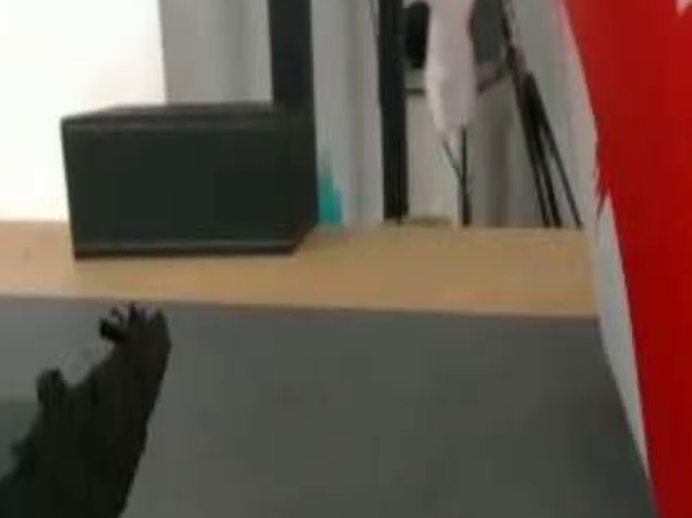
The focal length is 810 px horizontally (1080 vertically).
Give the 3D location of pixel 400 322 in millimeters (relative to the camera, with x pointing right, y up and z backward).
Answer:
(39, -35, -582)

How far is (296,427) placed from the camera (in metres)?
0.449

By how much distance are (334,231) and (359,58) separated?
0.709m

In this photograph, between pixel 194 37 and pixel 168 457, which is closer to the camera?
pixel 168 457

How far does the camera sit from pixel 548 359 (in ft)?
1.652

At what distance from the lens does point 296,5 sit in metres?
0.951

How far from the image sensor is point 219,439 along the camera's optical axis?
443 mm

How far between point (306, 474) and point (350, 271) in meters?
0.301

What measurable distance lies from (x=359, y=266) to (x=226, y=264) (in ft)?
0.396

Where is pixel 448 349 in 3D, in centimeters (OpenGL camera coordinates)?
(6.8, -4.5, -53.2)

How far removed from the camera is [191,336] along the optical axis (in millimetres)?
575

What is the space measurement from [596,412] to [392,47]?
3.575ft

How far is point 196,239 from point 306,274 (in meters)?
0.117

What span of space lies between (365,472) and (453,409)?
78 millimetres

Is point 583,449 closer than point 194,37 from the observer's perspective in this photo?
Yes

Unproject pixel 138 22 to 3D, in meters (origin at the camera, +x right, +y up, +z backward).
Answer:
(-0.215, 0.184, -0.892)

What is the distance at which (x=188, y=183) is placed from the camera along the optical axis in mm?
739

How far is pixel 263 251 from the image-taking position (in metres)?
0.744

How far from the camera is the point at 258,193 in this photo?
730 mm

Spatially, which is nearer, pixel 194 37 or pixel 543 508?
pixel 543 508

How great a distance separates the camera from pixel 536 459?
1.305ft
